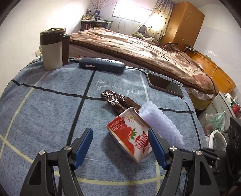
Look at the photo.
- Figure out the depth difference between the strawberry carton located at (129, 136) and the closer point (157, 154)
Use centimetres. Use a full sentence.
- Compared with point (157, 154), the strawberry carton located at (129, 136) is farther from the lens by 4.5 centimetres.
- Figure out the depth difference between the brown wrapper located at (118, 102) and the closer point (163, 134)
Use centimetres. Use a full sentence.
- Compared with point (163, 134), the brown wrapper located at (118, 102) is farther from the lens by 6.1 centimetres.
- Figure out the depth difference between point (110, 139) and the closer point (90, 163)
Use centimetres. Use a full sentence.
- Compared with point (90, 163), point (110, 139) is farther from the lens by 3.7 centimetres.
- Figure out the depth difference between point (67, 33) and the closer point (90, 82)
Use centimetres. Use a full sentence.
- Compared with point (90, 82), point (67, 33) is farther from the lens by 114.5 centimetres.
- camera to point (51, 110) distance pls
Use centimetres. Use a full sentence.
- Point (51, 110) appears at a camera distance of 15.2 centimetres.
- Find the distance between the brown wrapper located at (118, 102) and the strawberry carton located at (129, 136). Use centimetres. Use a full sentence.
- The brown wrapper located at (118, 102) and the strawberry carton located at (129, 136) sit about 8.2 centimetres from each other.
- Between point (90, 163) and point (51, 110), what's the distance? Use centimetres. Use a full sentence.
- The vector from point (90, 163) to point (51, 110) has a length of 12.6 centimetres.
